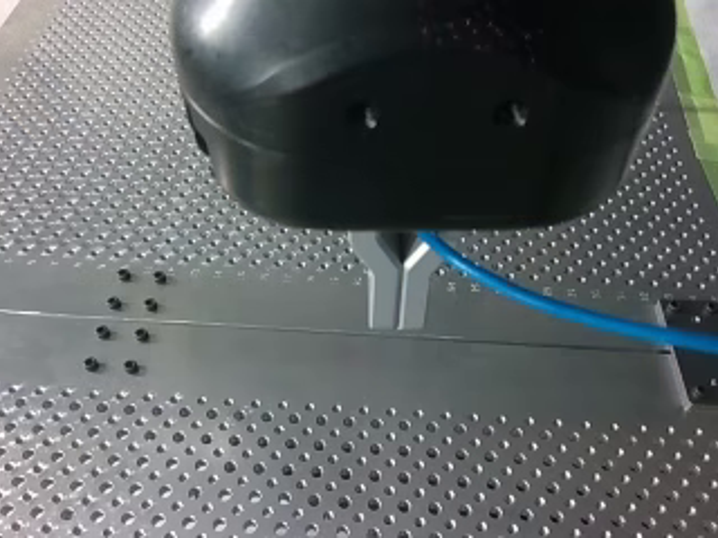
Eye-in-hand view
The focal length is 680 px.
Operator: What is the distance between the camera and pixel 286,308?
Robot: About 0.559 meters.
Operator: How far is pixel 458,451 from me, looking through this camera?
Robot: Its depth is about 0.477 meters.
Operator: What's the camera's distance to pixel 351,411?
Robot: Looks like 0.496 meters.
Operator: i need the depth for pixel 39,249
Robot: Somewhere near 0.597 meters.
Operator: What's the distance to pixel 335,249 from the camera position?
Robot: Its depth is about 0.605 meters.
Operator: What's the depth of pixel 571,321 in this frame?
Robot: Maybe 0.558 meters.
Operator: Give me the range from the camera to pixel 144,384.
Robot: Estimated at 0.507 meters.
Operator: How far from pixel 571,321 is pixel 351,411?
Robot: Close to 0.198 meters.
